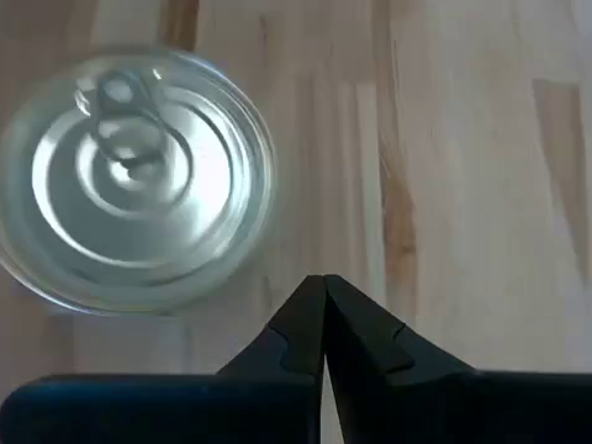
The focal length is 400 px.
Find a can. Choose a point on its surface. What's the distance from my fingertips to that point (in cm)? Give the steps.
Where the fingertips would meet: at (326, 295), depth ~ 11.0 cm
Can: at (127, 199), depth ~ 16.0 cm
Forward = object depth - fingertip depth = 16.0 - 11.0 = 5.0 cm
Right of the fingertips ~ -7.5 cm
Down from the fingertips ~ -3.0 cm
Distance = sqrt(forward**2 + right**2 + down**2) = sqrt(5.0**2 + (-7.5)**2 + (-3.0)**2) = 9.5 cm
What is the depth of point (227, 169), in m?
0.172
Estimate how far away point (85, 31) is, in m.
0.174
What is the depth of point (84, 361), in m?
0.144
